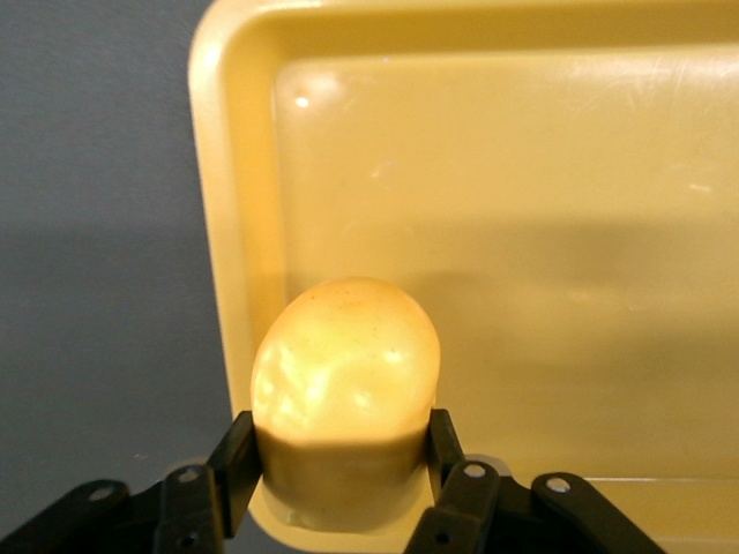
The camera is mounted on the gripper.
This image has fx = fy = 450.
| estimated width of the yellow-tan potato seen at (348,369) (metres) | 0.06 |
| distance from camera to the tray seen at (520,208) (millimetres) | 207 |
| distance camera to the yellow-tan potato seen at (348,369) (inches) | 5 |
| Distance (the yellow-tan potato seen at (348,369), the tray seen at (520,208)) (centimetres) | 12 |
